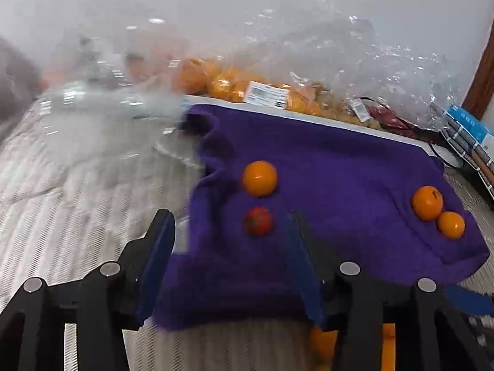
<question>Bucketing x into two bins where bin 0 is the right half, which does the orange fruit located at (427,202) fall in, column 1 or column 0?</question>
<answer>Column 0</answer>
<question>Someone sees this photo reflected in a mirror. Which half, left or right, should they look at to find the orange fruit located at (427,202)?</question>
<answer>Left</answer>
<question>Should the camera pan right to bring the purple towel located at (353,182) to the centre of the shot?</question>
<answer>Yes</answer>
